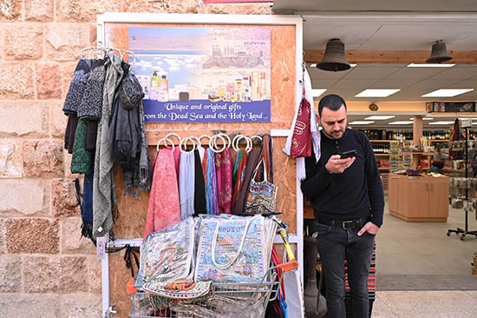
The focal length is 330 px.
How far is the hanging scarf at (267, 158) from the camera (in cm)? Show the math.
Opposite edges: (268, 134), (268, 181)
True size ≈ 33.7 cm
Size in the image = 181 - 134 = 47 px
Distance from the camera = focal length · true size / size in the image = 330 · 33.7 / 47 = 236.6 cm
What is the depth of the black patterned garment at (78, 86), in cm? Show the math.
Opposite edges: (86, 58), (68, 115)
True size ≈ 38.0 cm
Size in the image = √((86 - 68)² + (115 - 58)²) = 60 px
Distance from the camera = focal length · true size / size in the image = 330 · 38.0 / 60 = 209.0 cm
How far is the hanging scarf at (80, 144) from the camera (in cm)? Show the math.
Opposite edges: (84, 120), (80, 174)
True size ≈ 34.6 cm
Size in the image = √((84 - 80)² + (174 - 120)²) = 54 px
Distance from the camera = focal length · true size / size in the image = 330 · 34.6 / 54 = 211.4 cm
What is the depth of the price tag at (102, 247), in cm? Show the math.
Opposite edges: (102, 236), (102, 259)
True size ≈ 15.9 cm
Size in the image = 259 - 236 = 23 px
Distance from the camera = focal length · true size / size in the image = 330 · 15.9 / 23 = 228.1 cm
